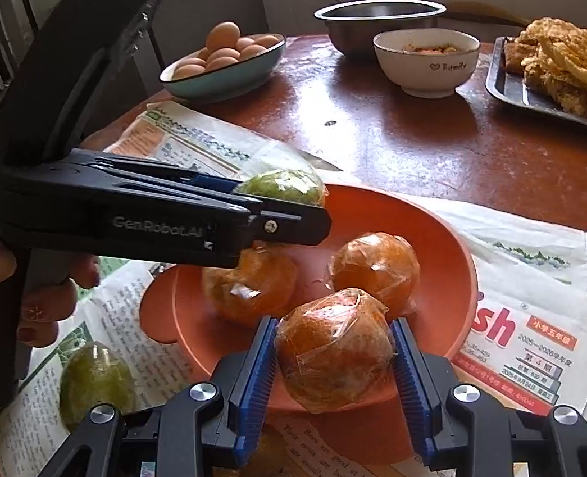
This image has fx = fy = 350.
- point (575, 139) camera distance (m): 0.232
- point (101, 399) camera distance (m): 0.131
- point (524, 458) camera distance (m): 0.056
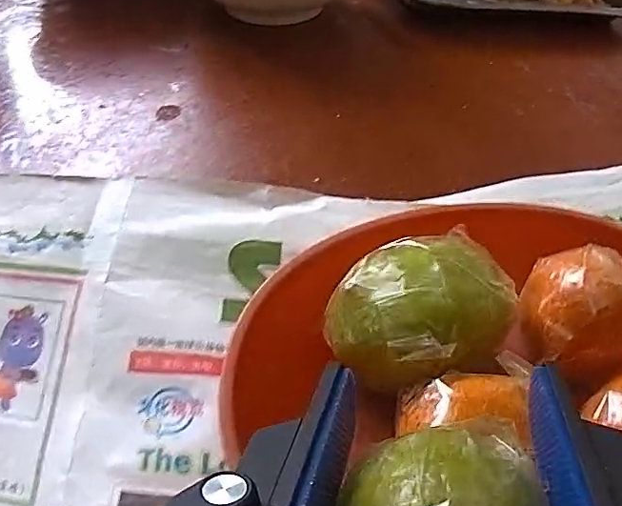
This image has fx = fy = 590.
- point (353, 51) camera distance (m): 0.312
- point (262, 58) camera distance (m): 0.303
- point (292, 351) camera distance (m): 0.158
